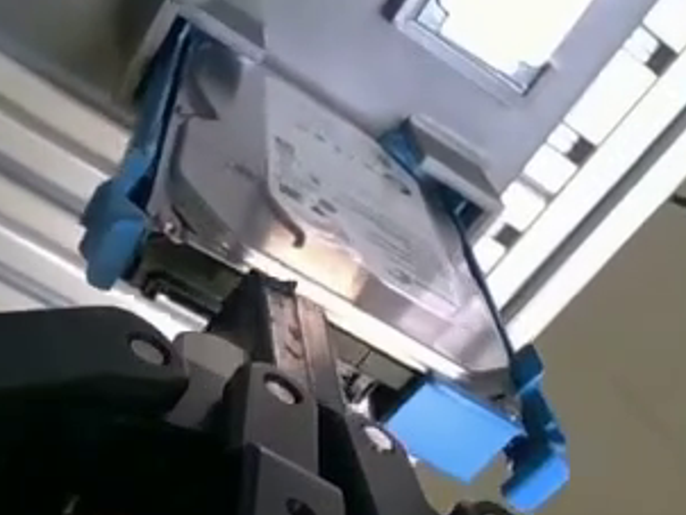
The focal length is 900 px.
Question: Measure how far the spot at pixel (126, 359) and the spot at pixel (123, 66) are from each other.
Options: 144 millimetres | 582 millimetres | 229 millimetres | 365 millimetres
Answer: 229 millimetres

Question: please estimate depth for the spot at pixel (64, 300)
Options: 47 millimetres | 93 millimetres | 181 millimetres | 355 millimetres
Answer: 355 millimetres

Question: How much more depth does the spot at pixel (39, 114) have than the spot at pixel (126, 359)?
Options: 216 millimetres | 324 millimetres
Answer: 216 millimetres

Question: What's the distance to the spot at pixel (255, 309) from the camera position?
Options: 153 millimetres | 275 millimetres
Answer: 153 millimetres

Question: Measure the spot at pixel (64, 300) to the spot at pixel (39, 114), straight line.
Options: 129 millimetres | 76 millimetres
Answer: 76 millimetres

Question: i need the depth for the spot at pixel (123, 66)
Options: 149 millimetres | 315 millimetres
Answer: 315 millimetres

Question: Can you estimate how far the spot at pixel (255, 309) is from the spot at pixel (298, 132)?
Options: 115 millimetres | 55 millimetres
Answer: 115 millimetres

